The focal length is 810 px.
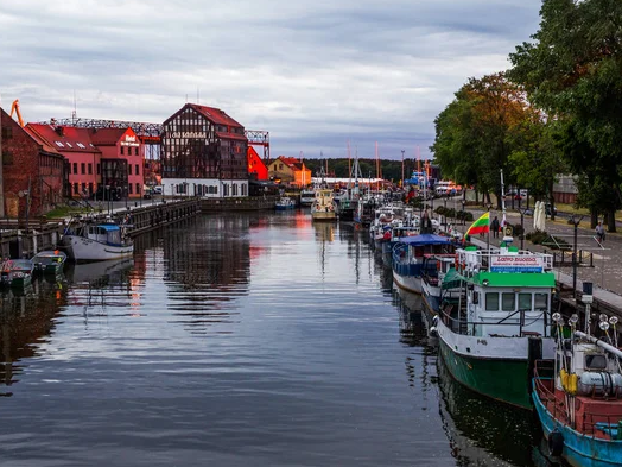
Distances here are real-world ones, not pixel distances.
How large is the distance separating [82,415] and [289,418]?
711cm

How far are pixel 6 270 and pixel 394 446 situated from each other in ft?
131

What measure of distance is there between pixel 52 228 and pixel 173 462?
58.0 m

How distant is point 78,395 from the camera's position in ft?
98.9

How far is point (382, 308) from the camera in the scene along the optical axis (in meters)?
49.8

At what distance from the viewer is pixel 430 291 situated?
148 feet

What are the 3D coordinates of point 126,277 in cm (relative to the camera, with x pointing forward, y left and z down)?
(6494, 1482, 353)

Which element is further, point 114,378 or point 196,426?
point 114,378

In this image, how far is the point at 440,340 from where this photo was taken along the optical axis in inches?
1360

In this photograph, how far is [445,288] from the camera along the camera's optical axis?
39368 millimetres

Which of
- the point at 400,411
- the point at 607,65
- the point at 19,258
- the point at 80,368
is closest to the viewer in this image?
the point at 400,411

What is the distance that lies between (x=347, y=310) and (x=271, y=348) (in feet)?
37.6

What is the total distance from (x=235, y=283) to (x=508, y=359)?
3536cm

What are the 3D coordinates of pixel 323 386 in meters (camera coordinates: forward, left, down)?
(31.28, -0.48, 5.94)

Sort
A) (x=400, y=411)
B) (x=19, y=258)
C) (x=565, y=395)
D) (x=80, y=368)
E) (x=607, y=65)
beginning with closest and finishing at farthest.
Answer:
(x=565, y=395)
(x=400, y=411)
(x=80, y=368)
(x=607, y=65)
(x=19, y=258)

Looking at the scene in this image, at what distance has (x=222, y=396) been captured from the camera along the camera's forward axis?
29.9m

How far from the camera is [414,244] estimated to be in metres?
54.8

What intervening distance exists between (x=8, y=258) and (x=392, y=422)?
150 ft

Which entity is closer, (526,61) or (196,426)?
(196,426)

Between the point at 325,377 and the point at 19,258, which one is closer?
the point at 325,377

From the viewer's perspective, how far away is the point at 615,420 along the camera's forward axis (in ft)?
72.4

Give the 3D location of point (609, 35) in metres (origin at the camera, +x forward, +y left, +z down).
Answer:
(58.71, -21.84, -14.50)

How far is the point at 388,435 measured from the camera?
25940mm
